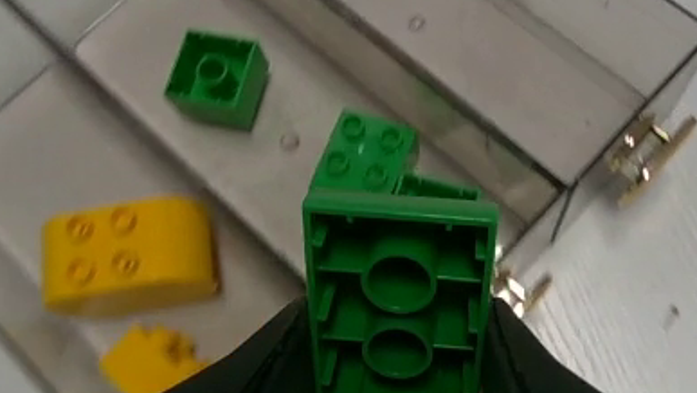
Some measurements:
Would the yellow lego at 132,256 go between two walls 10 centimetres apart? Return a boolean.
True
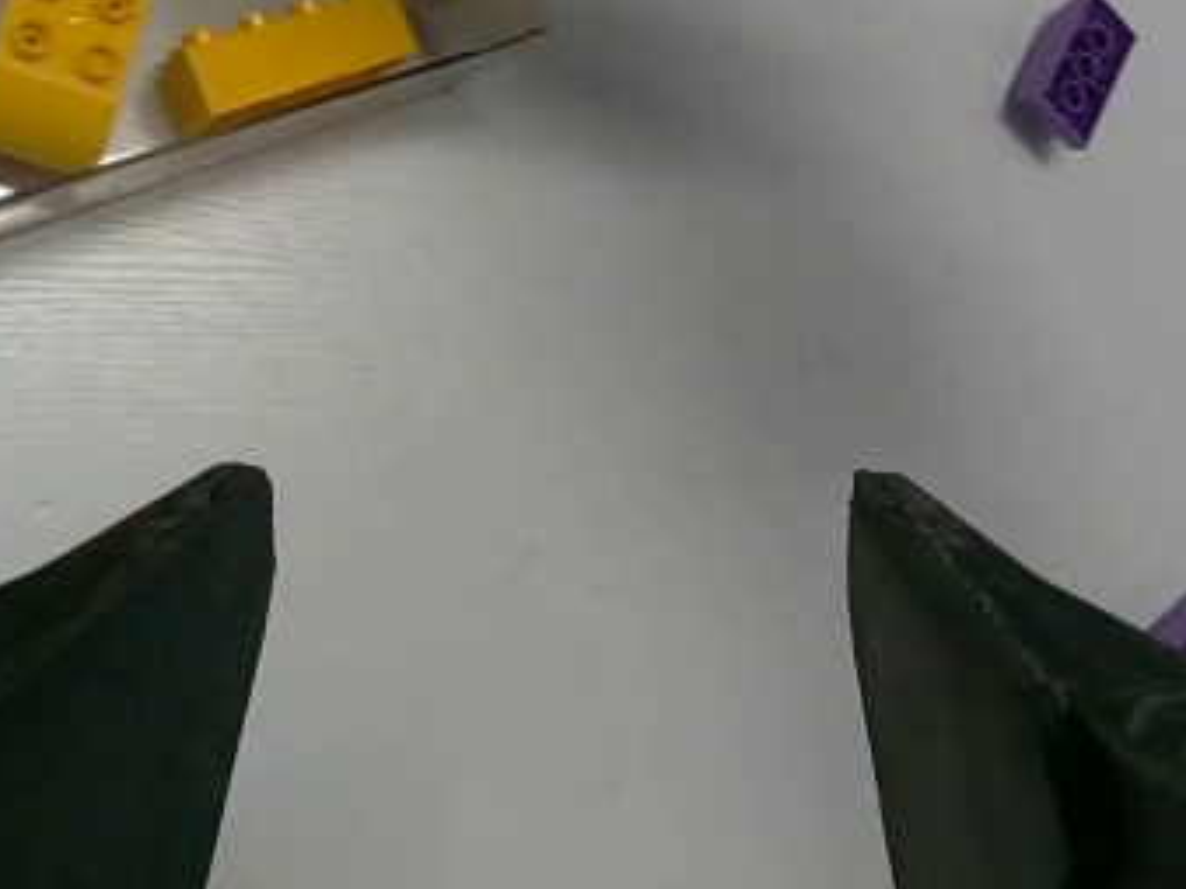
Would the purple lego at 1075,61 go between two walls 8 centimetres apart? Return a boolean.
True
